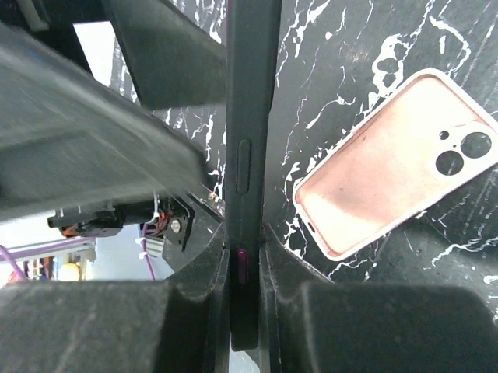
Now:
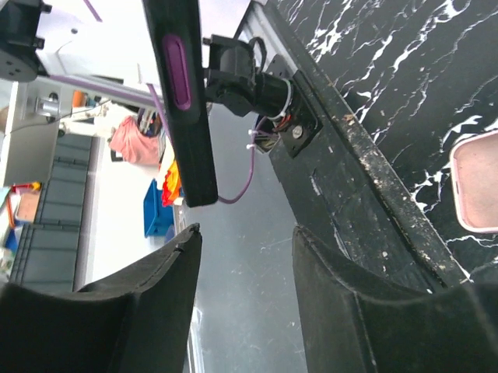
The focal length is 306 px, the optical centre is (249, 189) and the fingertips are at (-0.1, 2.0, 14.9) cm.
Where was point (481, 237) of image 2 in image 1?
[348, 261]
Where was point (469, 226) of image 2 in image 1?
[335, 256]
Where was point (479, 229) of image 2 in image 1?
[343, 255]
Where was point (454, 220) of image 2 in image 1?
[323, 256]
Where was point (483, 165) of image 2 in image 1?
[320, 200]
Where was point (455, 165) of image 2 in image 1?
[301, 208]
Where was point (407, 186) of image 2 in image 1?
[280, 240]
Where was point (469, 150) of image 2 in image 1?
[305, 192]
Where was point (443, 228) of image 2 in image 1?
[321, 265]
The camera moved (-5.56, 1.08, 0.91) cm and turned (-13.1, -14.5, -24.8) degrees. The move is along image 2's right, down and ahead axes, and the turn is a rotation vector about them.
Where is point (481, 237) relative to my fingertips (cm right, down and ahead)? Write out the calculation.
In image 1: (348, 261)
Lens distortion: small
Without the rotation = (348, 261) rotated by (13.1, 14.5, 24.8) degrees = (405, 249)
Parallax in x = 405 - 481 = -76 px
Pixels from centre = 405 - 249 = 156 px
Depth = (focal length * move right - pixels from centre * move ahead) / parallax = (306 * (-5.56) - 156 * 0.91) / (-76) = (-1701.36 - 141.96) / (-76) = -1843.32 / (-76) = 24.3 cm
Right of the camera ≈ 18.7 cm
Down from the camera ≈ 3.8 cm
Offset = (right, down, depth) - fingertips = (18.7, 3.8, 24.3) - (-0.1, 2.0, 14.9) = (18.8, 1.8, 9.4) cm
Would closing now pinch that exact spot? no
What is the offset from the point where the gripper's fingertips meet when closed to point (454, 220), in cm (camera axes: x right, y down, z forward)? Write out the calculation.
In image 1: (323, 256)
Lens distortion: small
Without the rotation = (323, 256) rotated by (13.1, 14.5, 24.8) degrees = (382, 232)
Parallax in x = 382 - 454 = -72 px
Pixels from centre = 382 - 249 = 133 px
Depth = (focal length * move right - pixels from centre * move ahead) / parallax = (306 * (-5.56) - 133 * 0.91) / (-72) = (-1701.36 - 121.03) / (-72) = -1822.39 / (-72) = 25.3 cm
Right of the camera ≈ 17.1 cm
Down from the camera ≈ 2.6 cm
Offset = (right, down, depth) - fingertips = (17.1, 2.6, 25.3) - (-0.1, 2.0, 14.9) = (17.2, 0.6, 10.4) cm
Would closing now pinch that exact spot? no
